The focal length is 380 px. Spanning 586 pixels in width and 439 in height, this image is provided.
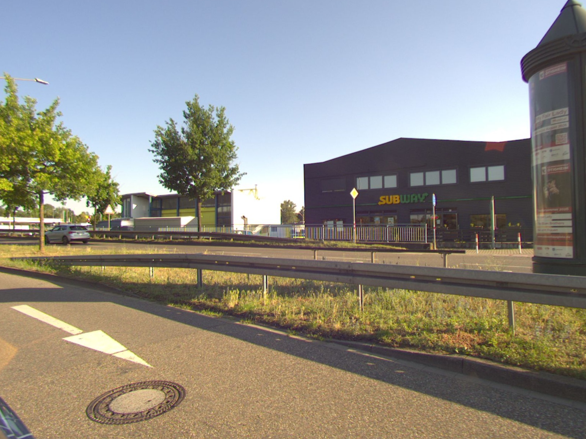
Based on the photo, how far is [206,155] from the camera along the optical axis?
83.7ft

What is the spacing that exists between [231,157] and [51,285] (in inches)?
748

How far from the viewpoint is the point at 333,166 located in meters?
33.3

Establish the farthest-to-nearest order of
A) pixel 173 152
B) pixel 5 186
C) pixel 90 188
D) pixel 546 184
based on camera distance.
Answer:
pixel 173 152
pixel 90 188
pixel 5 186
pixel 546 184

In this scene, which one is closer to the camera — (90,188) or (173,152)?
(90,188)

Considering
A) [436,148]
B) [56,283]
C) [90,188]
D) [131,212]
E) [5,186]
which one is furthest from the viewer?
[131,212]

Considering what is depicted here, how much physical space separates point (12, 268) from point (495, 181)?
28203mm

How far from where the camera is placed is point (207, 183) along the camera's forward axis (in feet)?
85.4

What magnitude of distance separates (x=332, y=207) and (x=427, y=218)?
31.3 ft

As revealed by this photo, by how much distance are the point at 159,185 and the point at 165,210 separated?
26.0 metres

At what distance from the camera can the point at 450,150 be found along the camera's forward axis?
28.6 m

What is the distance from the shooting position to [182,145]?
2510cm

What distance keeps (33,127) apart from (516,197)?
29.1 metres

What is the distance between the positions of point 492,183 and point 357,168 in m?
10.3

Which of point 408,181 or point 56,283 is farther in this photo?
point 408,181

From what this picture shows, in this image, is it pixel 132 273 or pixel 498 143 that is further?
pixel 498 143

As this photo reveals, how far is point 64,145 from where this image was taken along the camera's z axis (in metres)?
17.7

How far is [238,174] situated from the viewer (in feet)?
89.5

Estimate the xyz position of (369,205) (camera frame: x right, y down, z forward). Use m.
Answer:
(6.39, -1.17, 31.57)

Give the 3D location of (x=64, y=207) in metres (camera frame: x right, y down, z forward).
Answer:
(-11.20, -0.57, 18.66)

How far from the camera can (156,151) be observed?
1033 inches

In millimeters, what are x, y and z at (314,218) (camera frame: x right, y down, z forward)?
(1959, -93, 34065)

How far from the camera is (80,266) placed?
1109cm
